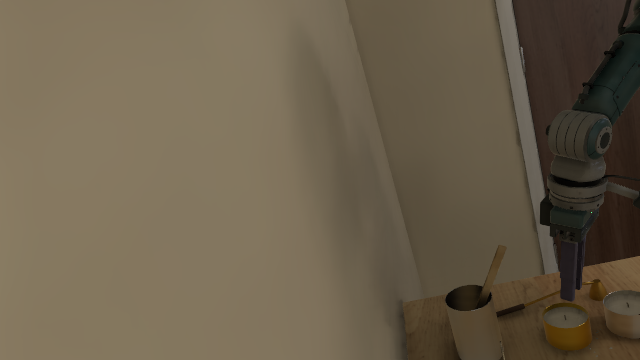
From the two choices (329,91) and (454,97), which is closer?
(329,91)

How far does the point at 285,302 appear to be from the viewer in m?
0.278

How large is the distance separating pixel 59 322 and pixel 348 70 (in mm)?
1061

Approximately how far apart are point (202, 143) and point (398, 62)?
1.678 metres

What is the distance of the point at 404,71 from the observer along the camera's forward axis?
5.956ft

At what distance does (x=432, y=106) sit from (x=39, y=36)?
180.2 cm

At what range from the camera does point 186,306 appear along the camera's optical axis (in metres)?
0.171

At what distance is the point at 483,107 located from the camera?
5.995 feet

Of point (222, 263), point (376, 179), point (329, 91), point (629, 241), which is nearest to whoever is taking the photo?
point (222, 263)

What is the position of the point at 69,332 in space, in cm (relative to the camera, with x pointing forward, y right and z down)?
(11.6, -6.0, 3.6)

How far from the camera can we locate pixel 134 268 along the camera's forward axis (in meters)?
0.148

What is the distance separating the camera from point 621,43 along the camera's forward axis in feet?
2.024

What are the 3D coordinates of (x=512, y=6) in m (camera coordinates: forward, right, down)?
(1.706, 0.674, -0.608)

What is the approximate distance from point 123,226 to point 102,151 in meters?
0.023

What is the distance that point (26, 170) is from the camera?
116 mm

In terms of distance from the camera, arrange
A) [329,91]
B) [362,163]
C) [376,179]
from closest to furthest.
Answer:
[329,91] → [362,163] → [376,179]

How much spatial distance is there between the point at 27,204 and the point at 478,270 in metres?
2.098

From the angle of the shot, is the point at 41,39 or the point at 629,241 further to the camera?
the point at 629,241

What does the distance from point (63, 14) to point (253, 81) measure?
0.607ft

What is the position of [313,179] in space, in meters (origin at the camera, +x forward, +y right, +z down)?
(0.438, -0.006, 0.000)

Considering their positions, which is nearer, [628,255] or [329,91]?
[329,91]

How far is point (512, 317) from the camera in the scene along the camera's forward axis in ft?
2.690

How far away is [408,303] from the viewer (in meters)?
0.947
